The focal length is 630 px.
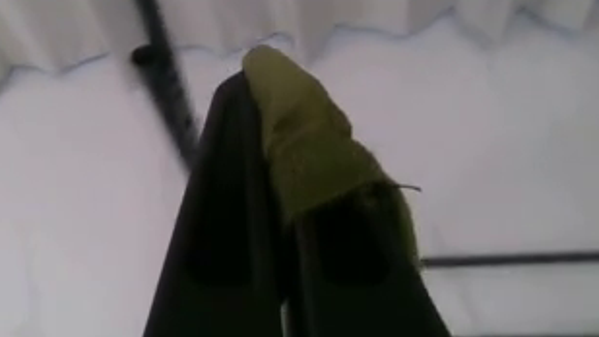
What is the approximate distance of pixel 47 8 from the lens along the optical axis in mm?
1302

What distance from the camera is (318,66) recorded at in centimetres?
142.1

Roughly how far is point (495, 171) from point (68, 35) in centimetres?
97.6

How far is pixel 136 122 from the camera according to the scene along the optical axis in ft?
4.603

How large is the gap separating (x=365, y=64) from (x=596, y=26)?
504mm

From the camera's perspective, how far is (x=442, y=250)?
1.230 m

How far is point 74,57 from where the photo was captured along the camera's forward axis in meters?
1.456

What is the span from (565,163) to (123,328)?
2.978 feet

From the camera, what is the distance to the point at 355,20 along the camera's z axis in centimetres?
144.6

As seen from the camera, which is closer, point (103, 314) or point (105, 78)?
point (103, 314)

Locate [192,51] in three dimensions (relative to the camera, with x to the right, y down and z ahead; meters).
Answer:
(-0.257, -0.283, 1.478)

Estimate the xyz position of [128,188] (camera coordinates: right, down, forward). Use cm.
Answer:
(-36.7, 4.5, 132.6)

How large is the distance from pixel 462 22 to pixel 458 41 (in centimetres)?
5.3

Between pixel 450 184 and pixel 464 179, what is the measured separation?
3.0 centimetres

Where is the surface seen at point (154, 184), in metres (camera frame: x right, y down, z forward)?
(-0.312, 0.036, 1.328)

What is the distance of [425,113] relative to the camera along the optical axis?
137.3 centimetres

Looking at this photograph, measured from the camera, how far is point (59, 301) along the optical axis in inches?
47.86

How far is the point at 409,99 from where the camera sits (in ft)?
4.562
